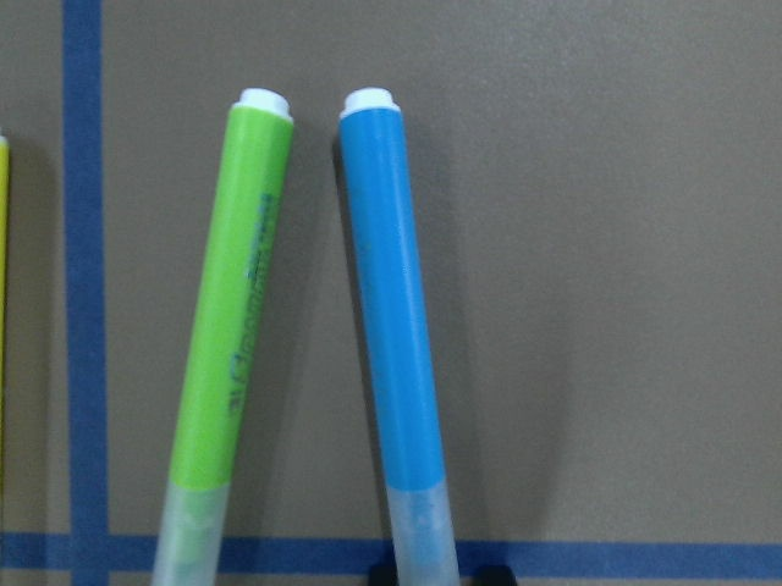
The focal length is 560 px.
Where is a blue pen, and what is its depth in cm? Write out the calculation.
Pixel: (370, 125)
Edge pixels: (366, 342), (427, 334)
Size in pixels = sqrt((427 - 366)**2 + (342 - 334)**2) = 62 px
Physical size ~ 1.5 cm
Depth = focal length * physical size / size in pixels = 560 * 1.5 / 62 = 13.5 cm
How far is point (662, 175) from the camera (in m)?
0.148
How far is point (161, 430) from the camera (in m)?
0.149
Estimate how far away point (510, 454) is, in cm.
15.0
